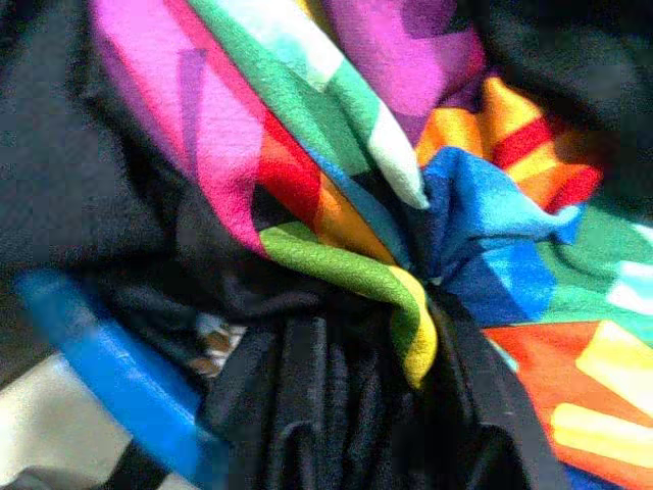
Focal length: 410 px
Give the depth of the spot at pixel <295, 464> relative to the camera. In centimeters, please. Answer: Looks like 6.5 cm.
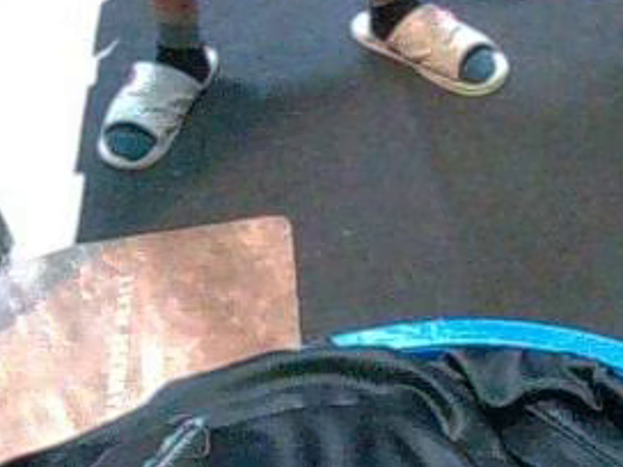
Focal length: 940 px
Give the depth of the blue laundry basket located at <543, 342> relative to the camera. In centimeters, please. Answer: Looks like 35.8 cm.
